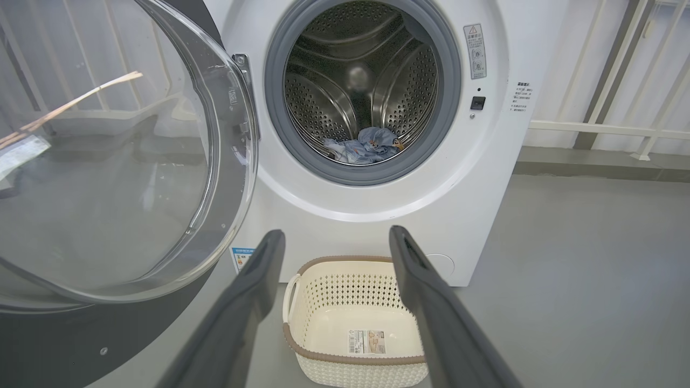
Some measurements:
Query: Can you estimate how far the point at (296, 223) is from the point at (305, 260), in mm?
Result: roughly 106 millimetres
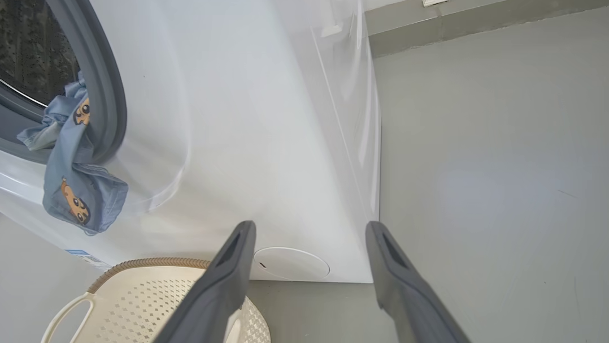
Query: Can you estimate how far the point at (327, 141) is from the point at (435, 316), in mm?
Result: roughly 164 millimetres
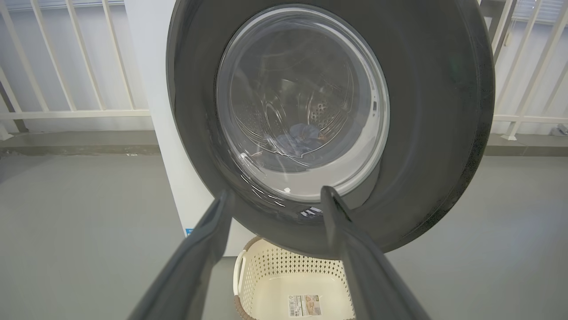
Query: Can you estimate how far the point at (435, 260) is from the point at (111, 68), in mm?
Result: roughly 1572 millimetres
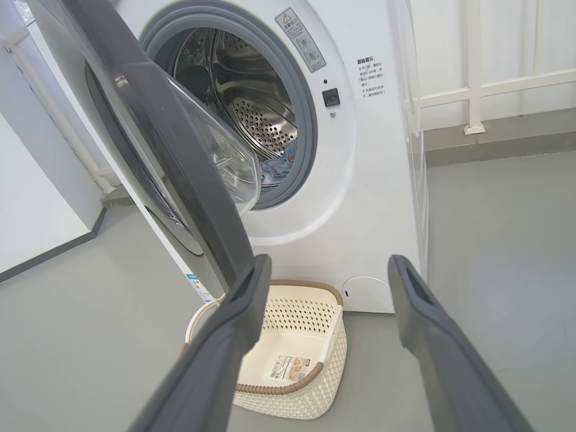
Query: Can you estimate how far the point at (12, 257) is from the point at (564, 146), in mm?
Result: roughly 2521 millimetres
